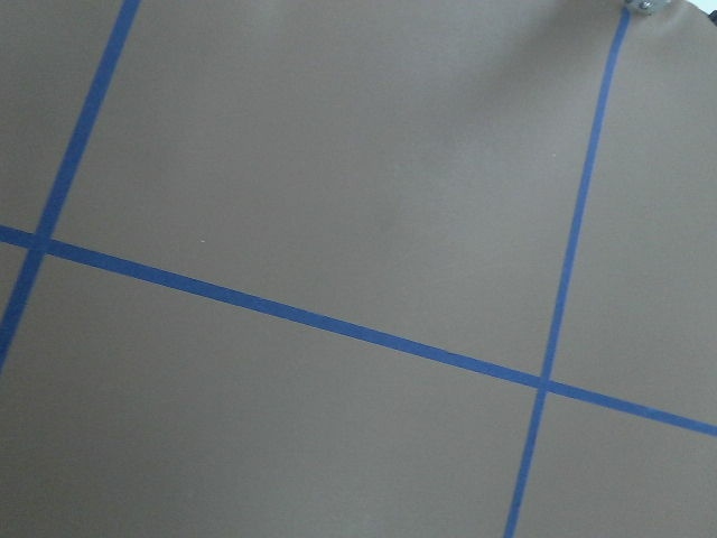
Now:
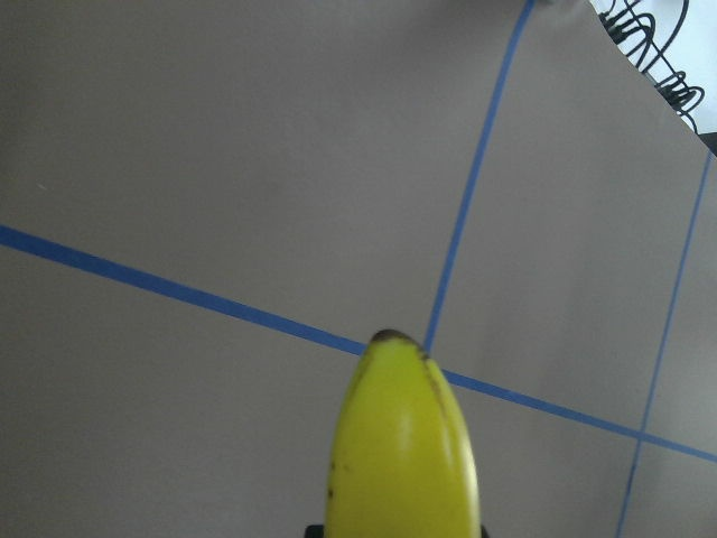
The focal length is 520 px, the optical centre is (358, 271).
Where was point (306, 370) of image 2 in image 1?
[429, 385]
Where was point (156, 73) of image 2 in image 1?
[285, 137]
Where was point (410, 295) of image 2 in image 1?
[527, 311]
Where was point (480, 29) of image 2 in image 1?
[574, 52]
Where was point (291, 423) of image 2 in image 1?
[419, 435]
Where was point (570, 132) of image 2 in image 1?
[688, 136]
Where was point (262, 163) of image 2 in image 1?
[376, 200]
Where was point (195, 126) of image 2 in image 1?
[318, 175]
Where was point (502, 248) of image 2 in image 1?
[623, 260]
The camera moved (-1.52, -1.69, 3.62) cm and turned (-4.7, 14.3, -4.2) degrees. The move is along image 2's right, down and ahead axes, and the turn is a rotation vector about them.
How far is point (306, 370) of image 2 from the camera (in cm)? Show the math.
In image 1: (429, 385)
Lens distortion: small
Corrected for the turn = (429, 385) rotated by (4.7, -14.3, 4.2) degrees = (292, 341)
Shift in y = 341 - 370 = -29 px
Pixels from centre = 341 - 271 = 70 px
Depth = (focal length · move down - pixels from centre · move ahead) / shift = (520 · (-1.69) - 70 · 3.62) / (-29) = (-878.8 - 253.4) / (-29) = -1132.2 / (-29) = 39.0 cm
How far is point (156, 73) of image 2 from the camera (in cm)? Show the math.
In image 1: (285, 137)
Lens distortion: small
Corrected for the turn = (285, 137) rotated by (4.7, -14.3, 4.2) degrees = (154, 69)
Shift in y = 69 - 73 = -4 px, too small to triangulate
Estimated depth ≈ 31.8 cm
